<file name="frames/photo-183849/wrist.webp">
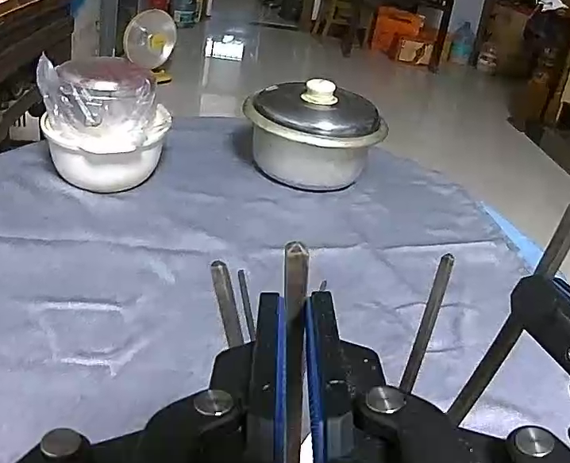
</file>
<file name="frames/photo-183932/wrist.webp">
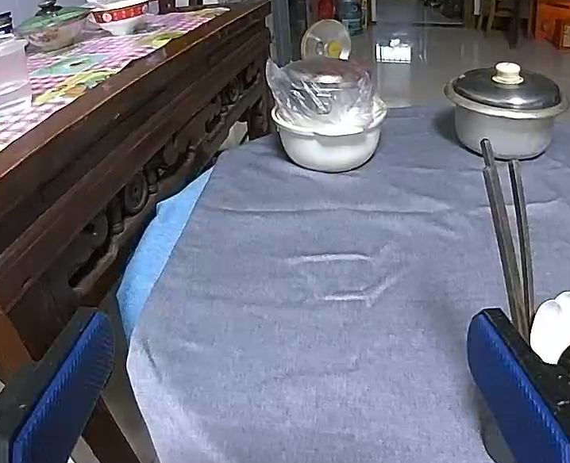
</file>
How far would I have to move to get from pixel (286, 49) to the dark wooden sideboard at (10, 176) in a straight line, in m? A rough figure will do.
2.8 m
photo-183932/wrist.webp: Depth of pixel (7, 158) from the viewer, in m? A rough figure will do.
0.4 m
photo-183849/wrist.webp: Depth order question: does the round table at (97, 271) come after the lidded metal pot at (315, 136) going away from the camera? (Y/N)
N
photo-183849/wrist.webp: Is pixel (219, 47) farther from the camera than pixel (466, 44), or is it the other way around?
Pixel (466, 44)
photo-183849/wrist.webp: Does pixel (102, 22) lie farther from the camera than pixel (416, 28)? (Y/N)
N
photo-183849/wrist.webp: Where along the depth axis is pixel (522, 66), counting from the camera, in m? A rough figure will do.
4.3 m
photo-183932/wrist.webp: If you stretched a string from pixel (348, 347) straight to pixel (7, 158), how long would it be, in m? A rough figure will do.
0.4 m
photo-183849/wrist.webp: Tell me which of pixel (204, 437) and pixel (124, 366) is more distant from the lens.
Pixel (124, 366)
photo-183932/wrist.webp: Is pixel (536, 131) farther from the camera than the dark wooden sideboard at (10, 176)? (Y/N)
Y
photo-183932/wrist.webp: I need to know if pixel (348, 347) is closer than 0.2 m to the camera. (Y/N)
N
